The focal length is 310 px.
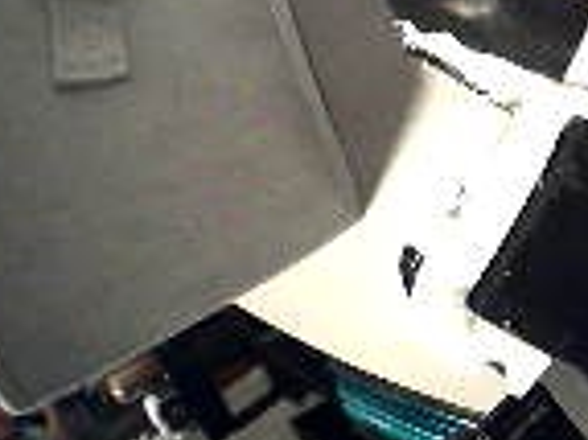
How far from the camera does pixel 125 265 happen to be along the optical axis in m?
0.095

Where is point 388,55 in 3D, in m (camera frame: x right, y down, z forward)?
(0.036, -0.067, 0.112)

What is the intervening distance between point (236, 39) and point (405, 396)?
312 millimetres

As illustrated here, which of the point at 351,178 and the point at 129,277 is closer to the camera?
the point at 129,277

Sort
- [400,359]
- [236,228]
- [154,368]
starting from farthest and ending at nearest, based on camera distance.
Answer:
[154,368] > [400,359] > [236,228]

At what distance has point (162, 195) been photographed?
0.104 meters

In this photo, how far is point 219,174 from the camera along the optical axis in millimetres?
116

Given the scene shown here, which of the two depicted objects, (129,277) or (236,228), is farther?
(236,228)

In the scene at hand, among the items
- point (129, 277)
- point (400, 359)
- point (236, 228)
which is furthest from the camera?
point (400, 359)

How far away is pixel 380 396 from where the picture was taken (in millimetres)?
307

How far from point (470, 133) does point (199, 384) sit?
874mm

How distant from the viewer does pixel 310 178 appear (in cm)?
13.8

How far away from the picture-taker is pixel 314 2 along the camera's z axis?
13.1 cm

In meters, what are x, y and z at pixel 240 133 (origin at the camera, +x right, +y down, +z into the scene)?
(-0.022, -0.033, 0.122)

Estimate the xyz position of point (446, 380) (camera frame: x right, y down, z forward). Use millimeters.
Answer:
(81, 97, 157)

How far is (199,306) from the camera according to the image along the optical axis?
10.7 centimetres

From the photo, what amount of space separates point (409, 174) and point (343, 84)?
5.3 centimetres

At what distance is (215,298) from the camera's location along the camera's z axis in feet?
0.361

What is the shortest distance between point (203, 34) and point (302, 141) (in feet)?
0.203

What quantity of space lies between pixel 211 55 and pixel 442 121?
0.315ft

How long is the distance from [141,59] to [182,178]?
4.6 centimetres

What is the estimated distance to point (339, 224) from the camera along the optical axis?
144mm

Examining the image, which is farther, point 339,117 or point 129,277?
point 339,117
